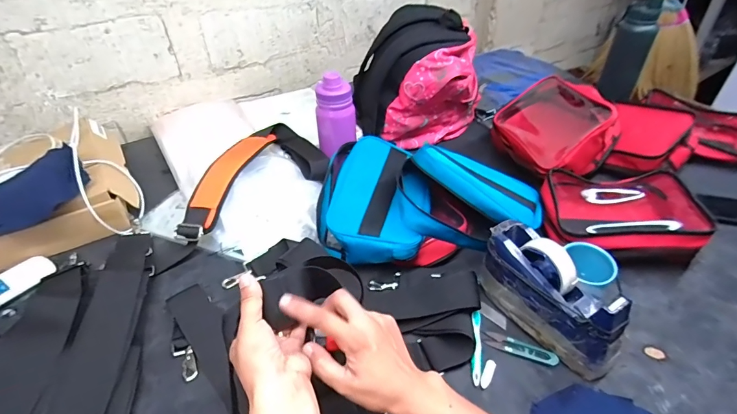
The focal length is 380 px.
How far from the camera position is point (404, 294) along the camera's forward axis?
59.8cm

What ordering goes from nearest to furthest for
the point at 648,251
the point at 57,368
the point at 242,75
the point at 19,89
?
the point at 57,368 < the point at 648,251 < the point at 19,89 < the point at 242,75

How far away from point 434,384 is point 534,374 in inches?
8.49

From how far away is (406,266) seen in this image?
2.112 feet

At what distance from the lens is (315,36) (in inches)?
46.11

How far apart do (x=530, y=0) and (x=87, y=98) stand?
1.555m

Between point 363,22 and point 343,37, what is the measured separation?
82 mm

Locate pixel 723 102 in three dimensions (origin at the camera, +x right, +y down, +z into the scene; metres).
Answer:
(1.819, -0.535, 1.890)

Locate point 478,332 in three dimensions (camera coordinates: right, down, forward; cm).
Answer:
(15.7, 17.7, 53.7)

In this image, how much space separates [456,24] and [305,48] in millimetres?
510

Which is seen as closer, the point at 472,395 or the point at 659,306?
the point at 472,395

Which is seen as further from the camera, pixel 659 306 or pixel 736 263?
pixel 736 263

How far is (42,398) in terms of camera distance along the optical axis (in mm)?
416

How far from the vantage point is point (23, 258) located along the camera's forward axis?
2.183 feet

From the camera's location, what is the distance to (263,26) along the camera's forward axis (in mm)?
1072

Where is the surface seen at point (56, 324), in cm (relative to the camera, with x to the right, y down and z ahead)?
(-37.9, 14.4, 48.0)

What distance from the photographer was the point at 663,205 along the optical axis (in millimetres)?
682

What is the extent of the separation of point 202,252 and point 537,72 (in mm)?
1083

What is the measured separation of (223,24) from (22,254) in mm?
692

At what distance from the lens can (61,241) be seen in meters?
0.683

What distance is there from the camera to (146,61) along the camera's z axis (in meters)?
0.968

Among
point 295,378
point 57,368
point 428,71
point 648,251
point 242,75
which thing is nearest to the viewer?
point 295,378

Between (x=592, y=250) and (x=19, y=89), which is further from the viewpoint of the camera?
(x=19, y=89)
